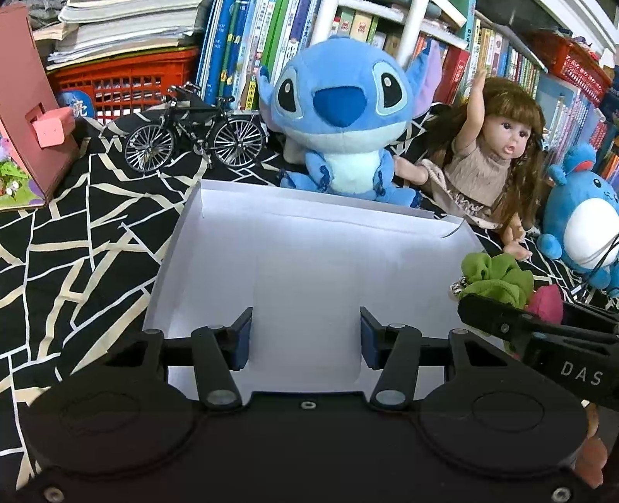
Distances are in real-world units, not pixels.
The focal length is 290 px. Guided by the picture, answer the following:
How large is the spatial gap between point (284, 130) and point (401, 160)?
166 millimetres

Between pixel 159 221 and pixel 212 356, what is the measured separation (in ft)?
0.712

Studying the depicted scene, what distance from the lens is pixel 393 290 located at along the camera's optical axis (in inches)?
9.80

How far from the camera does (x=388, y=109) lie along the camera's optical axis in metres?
0.244

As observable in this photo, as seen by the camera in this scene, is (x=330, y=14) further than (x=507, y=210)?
No

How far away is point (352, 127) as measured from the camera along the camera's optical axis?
250 mm

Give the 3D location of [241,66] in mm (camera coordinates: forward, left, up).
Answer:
(305, 82, 222)

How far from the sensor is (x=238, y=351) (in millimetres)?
97

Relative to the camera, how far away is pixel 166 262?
0.181 metres

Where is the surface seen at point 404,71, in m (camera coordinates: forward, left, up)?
(0.302, -0.122, 0.219)

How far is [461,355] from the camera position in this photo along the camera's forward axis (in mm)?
70

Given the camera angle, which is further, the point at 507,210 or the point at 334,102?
the point at 507,210

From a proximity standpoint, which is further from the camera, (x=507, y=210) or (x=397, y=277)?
(x=507, y=210)

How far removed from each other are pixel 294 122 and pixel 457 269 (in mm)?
233

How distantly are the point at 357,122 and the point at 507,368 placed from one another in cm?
23.7

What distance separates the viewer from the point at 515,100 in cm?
26.0

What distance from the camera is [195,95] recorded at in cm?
29.6

